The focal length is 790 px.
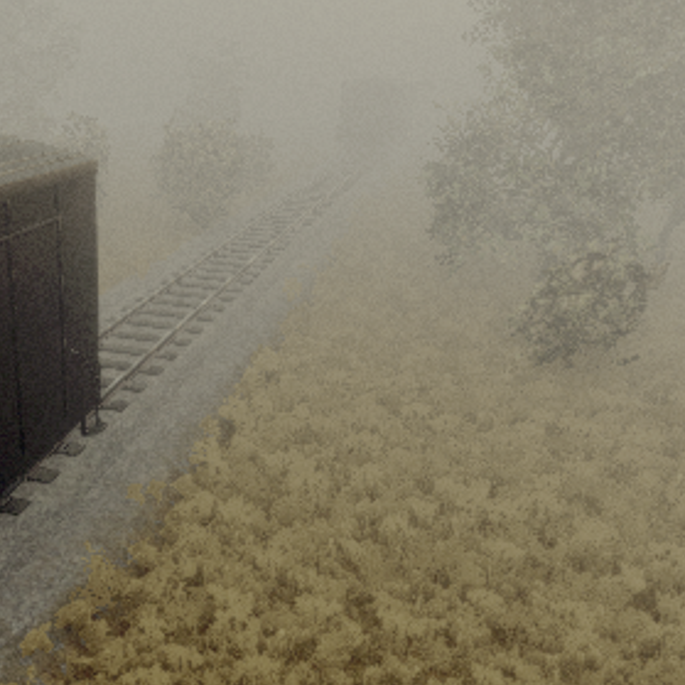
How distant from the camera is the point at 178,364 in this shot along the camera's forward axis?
17356mm

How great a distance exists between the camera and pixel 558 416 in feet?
58.4

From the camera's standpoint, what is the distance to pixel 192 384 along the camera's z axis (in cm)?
1673

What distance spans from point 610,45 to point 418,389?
1073 centimetres

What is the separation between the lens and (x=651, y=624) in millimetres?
10828

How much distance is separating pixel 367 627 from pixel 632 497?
614 cm

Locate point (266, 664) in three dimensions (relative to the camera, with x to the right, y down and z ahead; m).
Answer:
(-0.87, 3.75, 8.75)

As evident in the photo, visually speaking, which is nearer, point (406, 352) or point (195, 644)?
point (195, 644)

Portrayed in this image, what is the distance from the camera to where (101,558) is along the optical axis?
32.0 ft

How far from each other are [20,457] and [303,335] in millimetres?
13096

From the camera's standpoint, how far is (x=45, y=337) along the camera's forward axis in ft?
32.9

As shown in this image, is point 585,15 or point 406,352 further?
point 585,15

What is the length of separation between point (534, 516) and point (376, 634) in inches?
192

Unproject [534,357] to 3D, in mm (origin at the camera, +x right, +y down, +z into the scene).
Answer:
(4289, 516, 20298)

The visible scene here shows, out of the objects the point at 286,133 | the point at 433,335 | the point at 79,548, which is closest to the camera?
the point at 79,548

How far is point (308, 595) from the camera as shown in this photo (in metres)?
10.4

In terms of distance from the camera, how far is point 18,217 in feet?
29.6

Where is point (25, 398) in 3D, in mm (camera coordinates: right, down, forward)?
(-4095, 699, 9597)

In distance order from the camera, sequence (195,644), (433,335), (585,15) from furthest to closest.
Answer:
(585,15) > (433,335) > (195,644)

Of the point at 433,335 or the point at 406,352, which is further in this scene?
the point at 433,335

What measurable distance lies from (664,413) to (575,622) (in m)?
8.26

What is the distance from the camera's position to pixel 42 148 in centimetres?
1080
